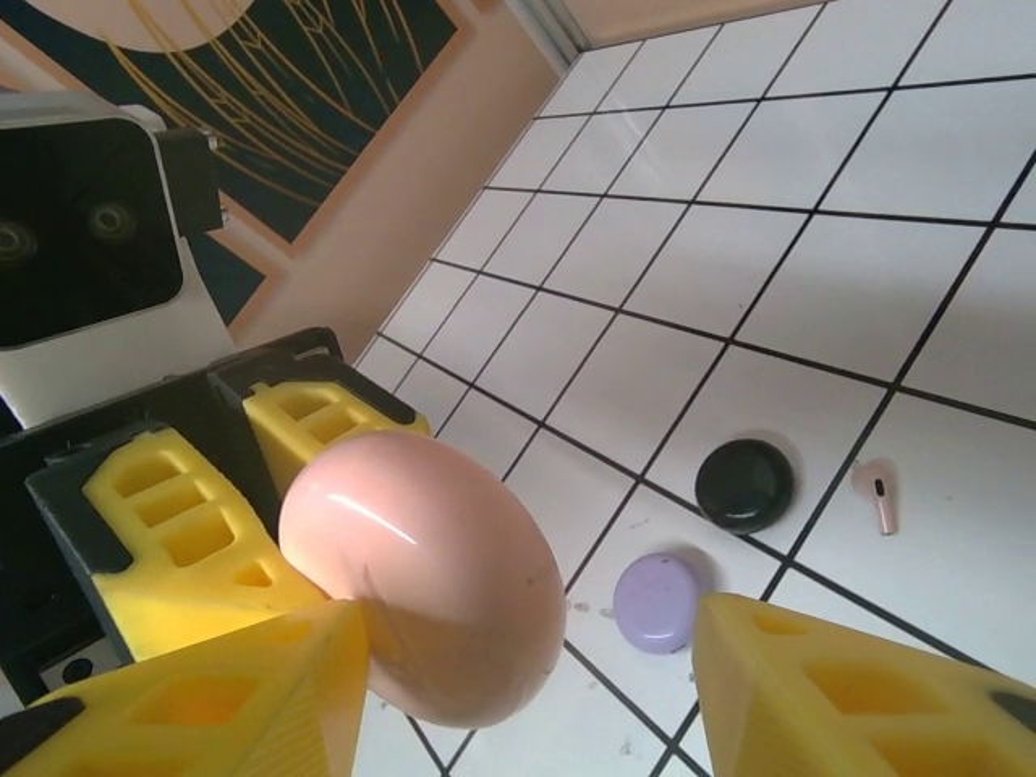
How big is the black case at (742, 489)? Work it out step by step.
Actual size ≈ 4.8 cm
Edge pixels: (719, 525), (772, 445)
Apparent size = √((772 - 719)² + (525 - 445)²) = 96 px
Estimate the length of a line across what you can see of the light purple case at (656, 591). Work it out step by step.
Actual size ≈ 4.6 cm
Edge pixels: (646, 650), (663, 555)
Apparent size = √((663 - 646)² + (650 - 555)²) = 97 px
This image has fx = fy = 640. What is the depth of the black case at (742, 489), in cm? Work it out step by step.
Depth = focal length × actual size / apparent size = 640 × 4.8 / 96 = 32.0 cm
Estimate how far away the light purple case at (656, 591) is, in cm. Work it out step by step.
Depth = focal length × actual size / apparent size = 640 × 4.6 / 97 = 30.4 cm
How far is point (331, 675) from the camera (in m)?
0.077
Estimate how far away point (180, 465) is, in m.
0.119
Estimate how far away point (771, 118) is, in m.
0.467
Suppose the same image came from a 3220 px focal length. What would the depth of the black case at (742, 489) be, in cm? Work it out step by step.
Depth = focal length × actual size / apparent size = 3220 × 4.8 / 96 = 161.0 cm
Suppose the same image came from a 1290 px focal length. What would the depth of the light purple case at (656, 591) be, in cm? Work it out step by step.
Depth = focal length × actual size / apparent size = 1290 × 4.6 / 97 = 61.2 cm
